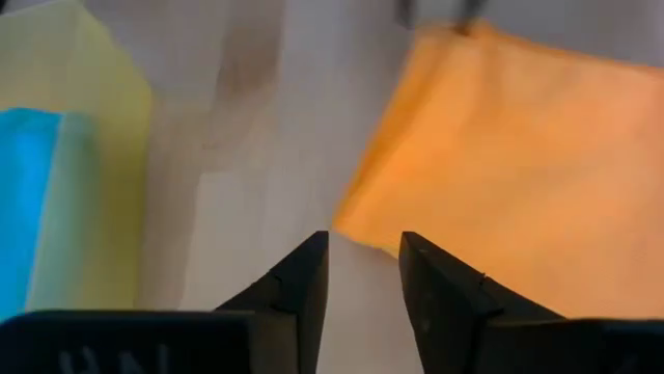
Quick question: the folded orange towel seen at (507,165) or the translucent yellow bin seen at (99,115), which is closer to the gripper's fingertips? The folded orange towel
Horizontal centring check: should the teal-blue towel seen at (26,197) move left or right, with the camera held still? Right
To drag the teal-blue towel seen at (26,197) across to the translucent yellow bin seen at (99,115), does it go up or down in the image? Up
